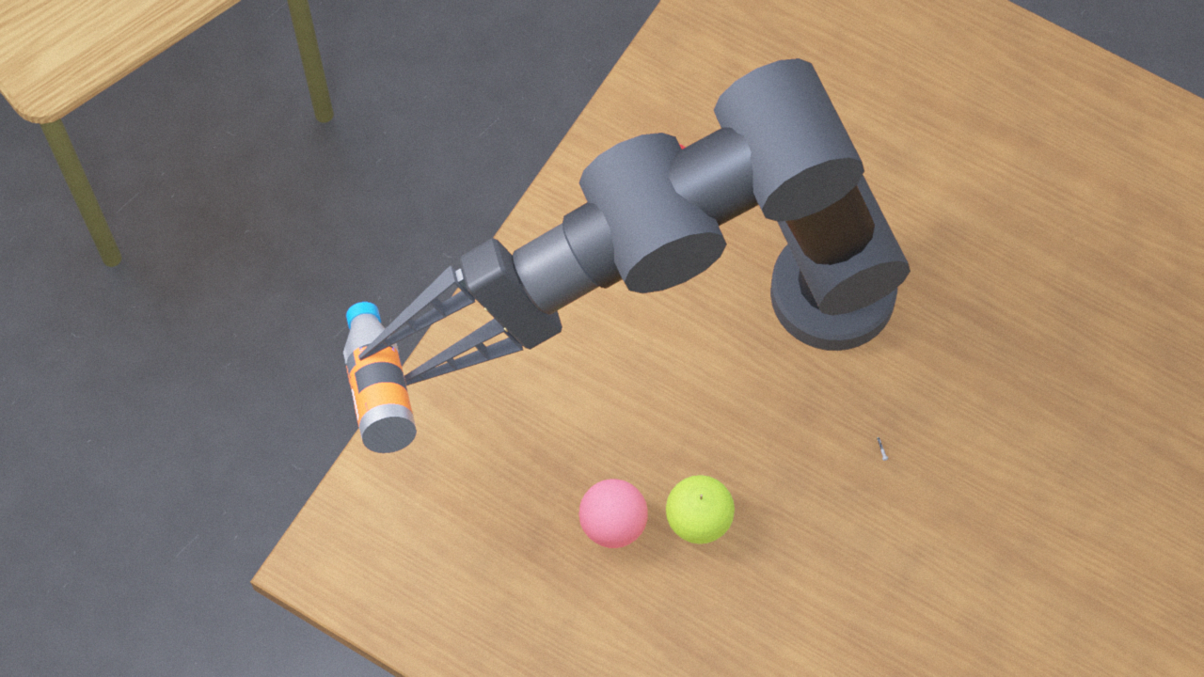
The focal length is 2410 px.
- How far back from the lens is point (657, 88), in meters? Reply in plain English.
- The camera sees point (657, 88) at a depth of 2.56m.
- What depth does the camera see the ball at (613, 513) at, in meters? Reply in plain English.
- The distance between the camera and the ball at (613, 513) comes out to 2.30m.
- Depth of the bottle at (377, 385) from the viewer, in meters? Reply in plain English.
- Looking through the camera, the bottle at (377, 385) is about 2.14m away.
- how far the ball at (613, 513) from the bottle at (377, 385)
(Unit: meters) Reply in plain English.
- The distance from the ball at (613, 513) to the bottle at (377, 385) is 0.29m.
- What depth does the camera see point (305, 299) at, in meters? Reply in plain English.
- Point (305, 299) lies at roughly 3.47m from the camera.
